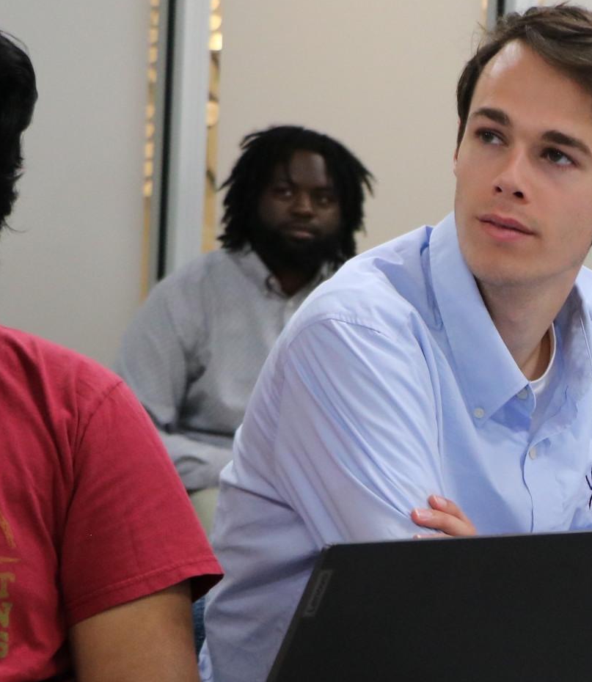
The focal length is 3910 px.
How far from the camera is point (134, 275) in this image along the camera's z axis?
1120cm

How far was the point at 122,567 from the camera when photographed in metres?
3.62

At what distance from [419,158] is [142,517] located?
8333 mm

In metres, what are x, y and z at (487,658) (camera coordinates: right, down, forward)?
(0.12, 0.20, 2.48)

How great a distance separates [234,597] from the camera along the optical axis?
424 centimetres

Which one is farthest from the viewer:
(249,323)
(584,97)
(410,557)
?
(249,323)

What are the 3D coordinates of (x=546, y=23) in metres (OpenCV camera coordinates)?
(0.29, -0.36, 4.49)

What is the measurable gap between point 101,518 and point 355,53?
26.9 feet

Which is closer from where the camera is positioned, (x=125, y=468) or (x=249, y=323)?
(x=125, y=468)

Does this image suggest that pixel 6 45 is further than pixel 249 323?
No

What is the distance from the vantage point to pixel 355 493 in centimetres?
396

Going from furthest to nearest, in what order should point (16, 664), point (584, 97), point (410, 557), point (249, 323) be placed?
point (249, 323) → point (584, 97) → point (16, 664) → point (410, 557)

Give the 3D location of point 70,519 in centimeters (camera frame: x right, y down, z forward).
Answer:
(-21, 17, 367)

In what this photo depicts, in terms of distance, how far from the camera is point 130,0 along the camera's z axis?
36.4ft

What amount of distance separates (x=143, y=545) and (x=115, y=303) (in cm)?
753

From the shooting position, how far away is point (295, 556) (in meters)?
4.15

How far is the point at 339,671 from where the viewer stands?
2311 millimetres

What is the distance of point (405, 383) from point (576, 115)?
0.53 m

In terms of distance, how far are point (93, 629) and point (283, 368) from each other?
719 mm

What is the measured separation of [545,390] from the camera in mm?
4443

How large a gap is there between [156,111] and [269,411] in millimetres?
6984

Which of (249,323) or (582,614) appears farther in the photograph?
(249,323)

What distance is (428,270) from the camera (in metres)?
4.41
